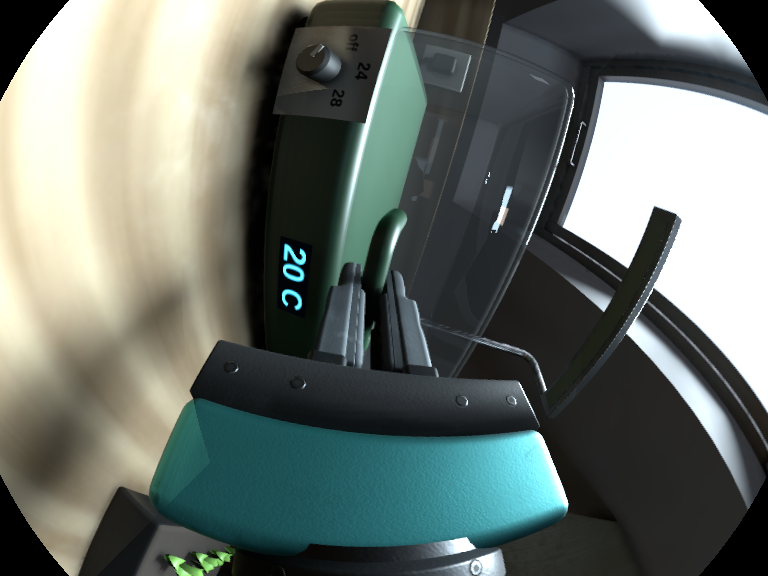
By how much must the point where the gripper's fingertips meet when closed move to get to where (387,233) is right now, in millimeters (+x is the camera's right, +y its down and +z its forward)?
(11, -25, -35)

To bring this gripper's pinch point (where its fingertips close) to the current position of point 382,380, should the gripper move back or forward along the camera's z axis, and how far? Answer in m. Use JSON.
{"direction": "back", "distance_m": 0.089}

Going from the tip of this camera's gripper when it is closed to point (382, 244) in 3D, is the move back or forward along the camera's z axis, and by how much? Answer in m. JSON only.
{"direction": "back", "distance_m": 0.036}

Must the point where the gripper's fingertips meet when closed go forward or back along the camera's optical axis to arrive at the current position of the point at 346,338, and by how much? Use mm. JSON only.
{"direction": "back", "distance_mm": 64}

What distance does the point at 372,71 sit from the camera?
0.340ft

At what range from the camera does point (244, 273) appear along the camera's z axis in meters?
0.174

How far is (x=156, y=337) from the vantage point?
99 millimetres

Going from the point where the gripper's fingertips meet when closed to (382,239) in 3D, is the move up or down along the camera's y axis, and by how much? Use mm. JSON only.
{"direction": "up", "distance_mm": 22}

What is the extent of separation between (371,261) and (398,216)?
28mm

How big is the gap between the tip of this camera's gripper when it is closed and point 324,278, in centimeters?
3.5

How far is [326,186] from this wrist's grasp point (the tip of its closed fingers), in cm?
6.5

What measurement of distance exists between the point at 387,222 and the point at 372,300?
40 mm

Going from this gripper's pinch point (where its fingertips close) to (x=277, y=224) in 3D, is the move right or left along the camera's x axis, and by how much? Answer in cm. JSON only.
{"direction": "left", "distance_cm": 6.1}

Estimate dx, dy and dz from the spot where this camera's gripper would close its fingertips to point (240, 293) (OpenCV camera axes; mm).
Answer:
(-100, 5, 23)

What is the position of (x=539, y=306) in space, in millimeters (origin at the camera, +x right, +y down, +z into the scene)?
(466, 55, 673)

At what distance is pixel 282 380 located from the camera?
0.056 m

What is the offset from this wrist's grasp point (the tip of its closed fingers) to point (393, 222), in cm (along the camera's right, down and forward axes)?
(1.4, -3.1, -3.3)

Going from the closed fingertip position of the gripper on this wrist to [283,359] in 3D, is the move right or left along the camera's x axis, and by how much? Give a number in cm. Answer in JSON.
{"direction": "left", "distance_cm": 1.7}

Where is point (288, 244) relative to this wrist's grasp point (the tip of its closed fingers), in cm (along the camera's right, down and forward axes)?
(-5.4, -2.8, 0.8)
